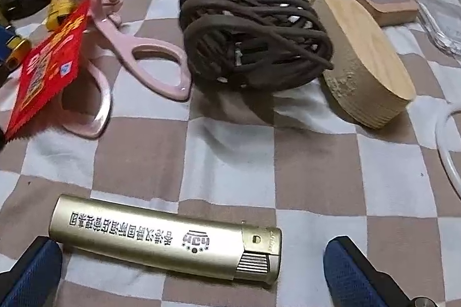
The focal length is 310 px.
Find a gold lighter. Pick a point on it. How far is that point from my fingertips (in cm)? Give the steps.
Where the fingertips would meet: at (196, 236), depth ≈ 12.9 cm
Gold lighter: at (166, 241), depth ≈ 9.8 cm
Forward = object depth − fingertip depth = 9.8 − 12.9 = -3.1 cm
Right of the fingertips ≈ -1.0 cm
Down from the fingertips ≈ -0.7 cm
Distance = √(forward² + right² + down²) = √((-3.1)² + (-1.0)² + (-0.7)²) = 3.3 cm
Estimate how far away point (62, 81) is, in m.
0.12
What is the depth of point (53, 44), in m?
0.15
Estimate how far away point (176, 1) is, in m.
0.19
